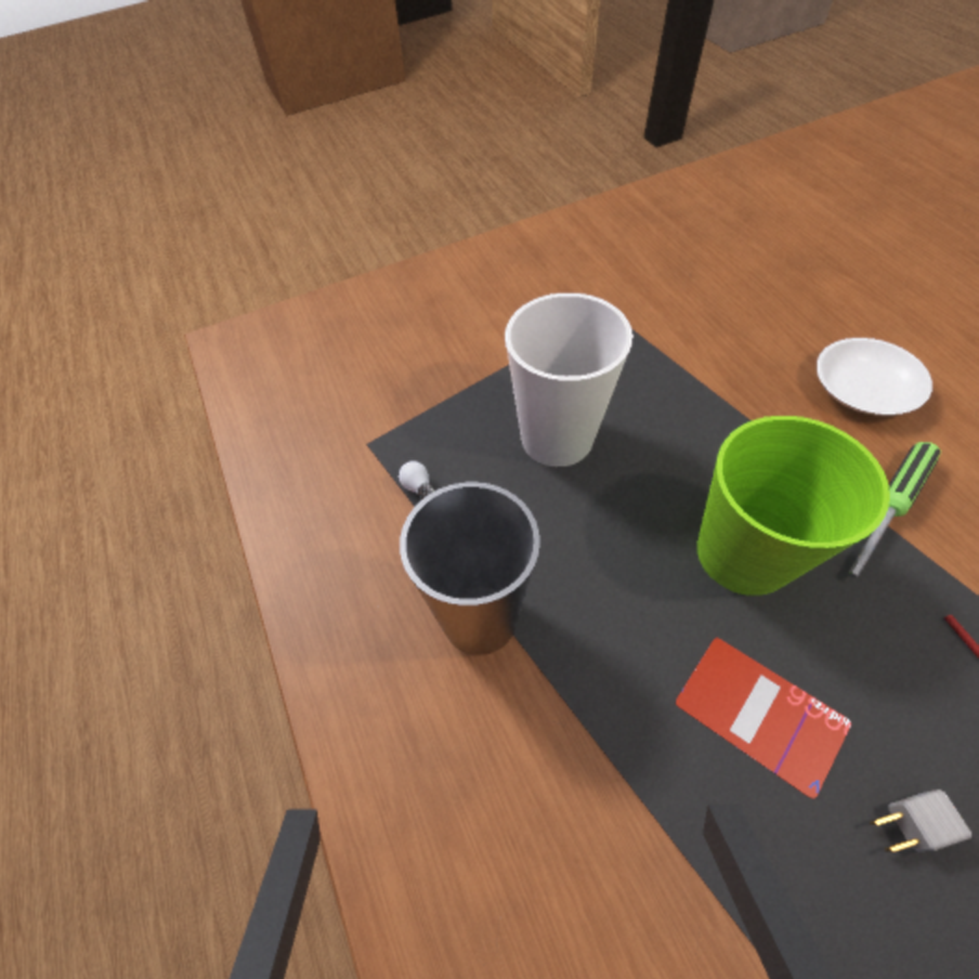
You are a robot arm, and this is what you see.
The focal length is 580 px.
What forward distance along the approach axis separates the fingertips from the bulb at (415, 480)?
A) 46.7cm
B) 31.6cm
B

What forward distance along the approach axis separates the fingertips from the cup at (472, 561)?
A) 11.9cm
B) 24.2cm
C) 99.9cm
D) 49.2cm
B

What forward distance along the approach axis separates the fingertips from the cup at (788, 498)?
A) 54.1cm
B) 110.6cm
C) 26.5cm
C

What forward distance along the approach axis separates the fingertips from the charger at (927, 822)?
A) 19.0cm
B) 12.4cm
B

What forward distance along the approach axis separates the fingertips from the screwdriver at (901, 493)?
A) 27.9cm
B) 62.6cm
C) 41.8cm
A

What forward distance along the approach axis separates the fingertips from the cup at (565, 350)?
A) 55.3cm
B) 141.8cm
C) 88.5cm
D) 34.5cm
D

